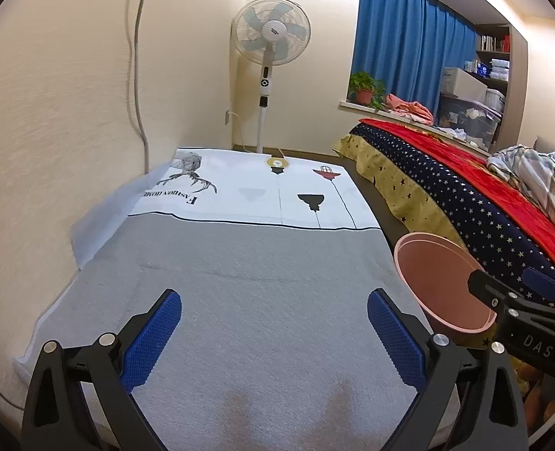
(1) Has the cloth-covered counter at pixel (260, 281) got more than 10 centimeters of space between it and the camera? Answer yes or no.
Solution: Yes
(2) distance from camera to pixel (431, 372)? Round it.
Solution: 5 centimeters
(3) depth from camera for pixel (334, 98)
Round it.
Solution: 146 centimeters
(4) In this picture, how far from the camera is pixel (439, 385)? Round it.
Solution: 4 centimeters
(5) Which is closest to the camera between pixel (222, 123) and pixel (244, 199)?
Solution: Pixel (244, 199)
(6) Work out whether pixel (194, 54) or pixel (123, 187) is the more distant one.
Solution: Pixel (194, 54)
